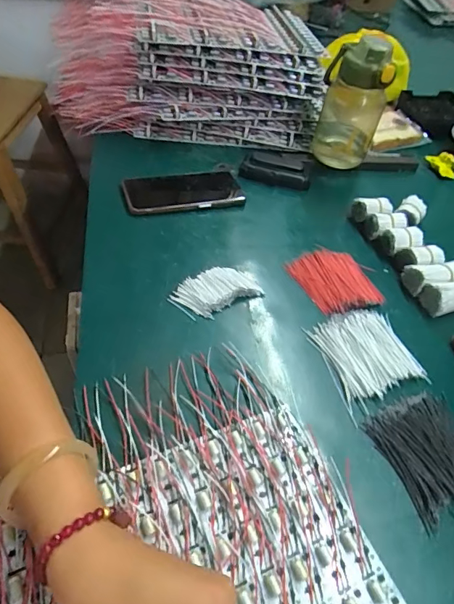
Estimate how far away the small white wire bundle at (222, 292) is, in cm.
47.7
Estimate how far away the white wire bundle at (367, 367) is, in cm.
44.2
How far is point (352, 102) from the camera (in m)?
0.59
